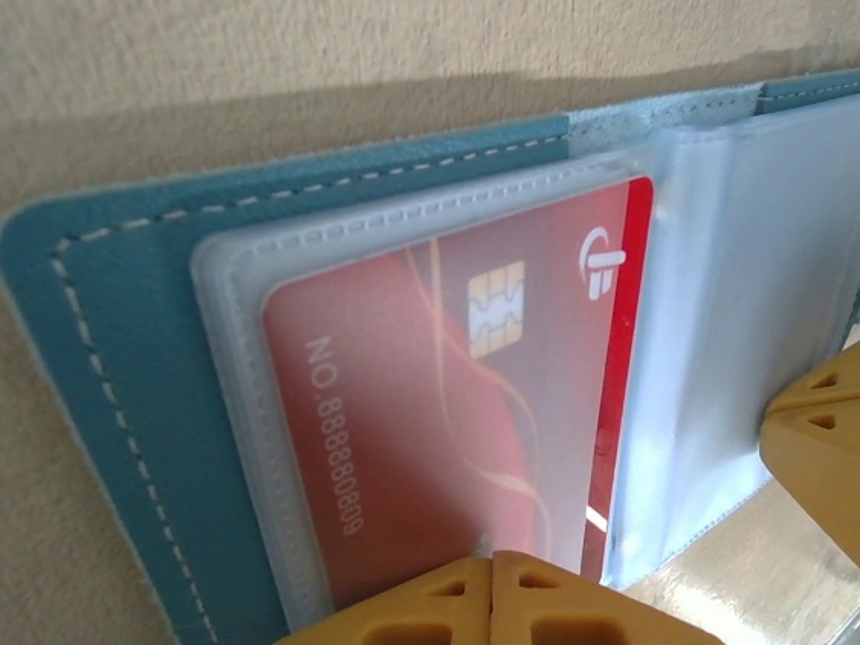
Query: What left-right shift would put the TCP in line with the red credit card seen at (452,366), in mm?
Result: left 4
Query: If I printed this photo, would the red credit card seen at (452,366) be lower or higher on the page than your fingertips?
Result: higher
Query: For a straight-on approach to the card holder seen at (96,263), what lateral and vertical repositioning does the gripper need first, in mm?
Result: left 34 / up 57
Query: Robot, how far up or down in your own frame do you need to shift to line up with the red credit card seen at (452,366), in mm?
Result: up 39
